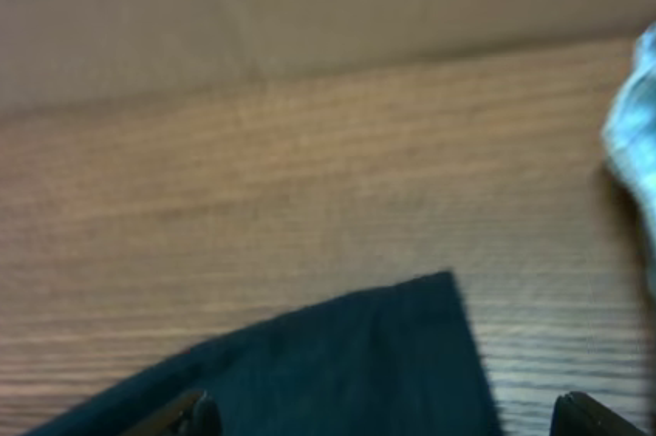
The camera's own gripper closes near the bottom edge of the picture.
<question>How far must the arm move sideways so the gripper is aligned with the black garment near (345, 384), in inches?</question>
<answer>left by 0.5 inches</answer>
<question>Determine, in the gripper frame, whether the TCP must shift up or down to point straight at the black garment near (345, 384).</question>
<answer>down</answer>
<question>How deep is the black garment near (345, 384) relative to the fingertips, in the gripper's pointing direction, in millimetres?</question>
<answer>about 69 millimetres</answer>
